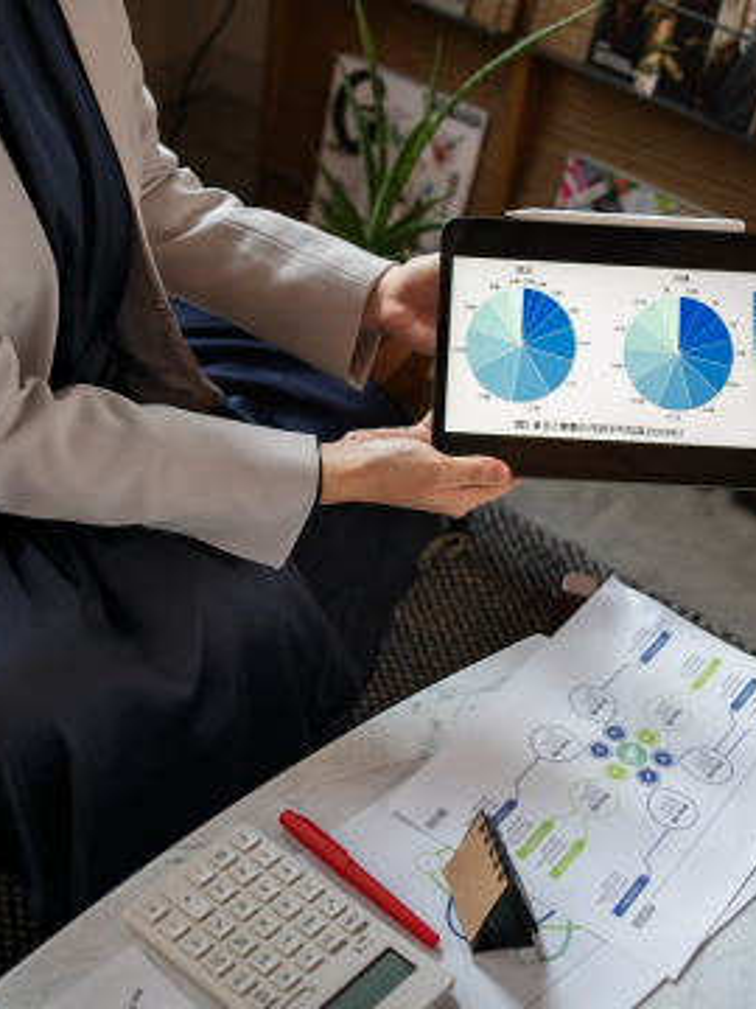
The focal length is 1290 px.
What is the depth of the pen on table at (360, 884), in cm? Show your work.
Endpoints: (283, 811), (437, 946)
Real size ~ 16.2 cm
Size in the image = sqrt((437 - 283)**2 + (946 - 811)**2) = 205 px
Depth = focal length * real size / size in the image = 1290 * 16.2 / 205 = 101.9 cm
